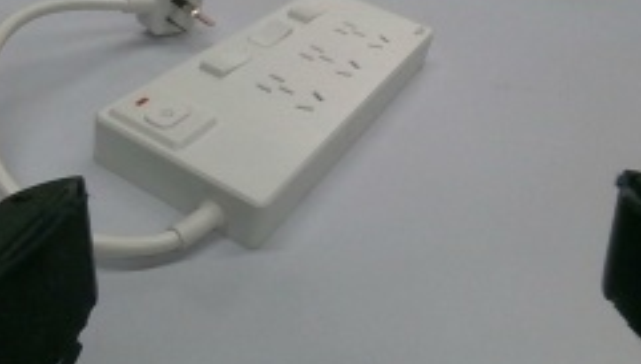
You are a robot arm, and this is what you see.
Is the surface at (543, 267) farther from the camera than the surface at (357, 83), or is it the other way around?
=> surface at (357, 83)
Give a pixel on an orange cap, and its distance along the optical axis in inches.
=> not found
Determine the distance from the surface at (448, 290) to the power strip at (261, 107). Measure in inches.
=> 4.5
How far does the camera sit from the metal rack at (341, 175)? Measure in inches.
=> can't see any metal rack
